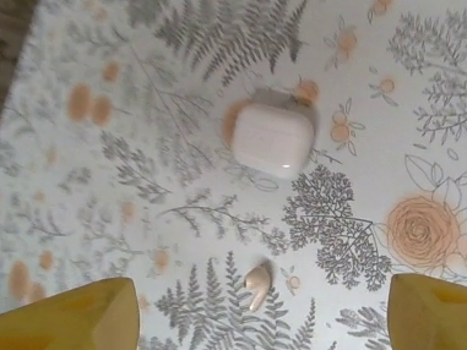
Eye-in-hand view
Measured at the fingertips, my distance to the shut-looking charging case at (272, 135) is 23 cm.
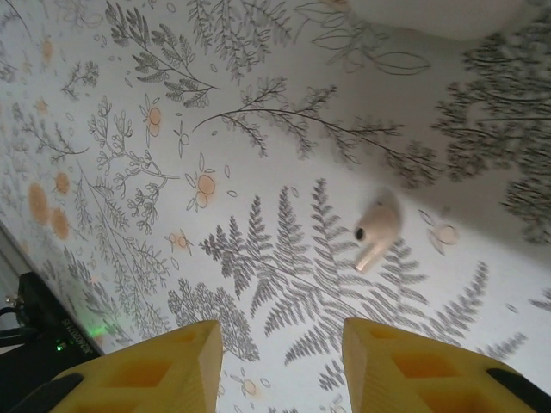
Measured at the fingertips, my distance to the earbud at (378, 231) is 7 cm.
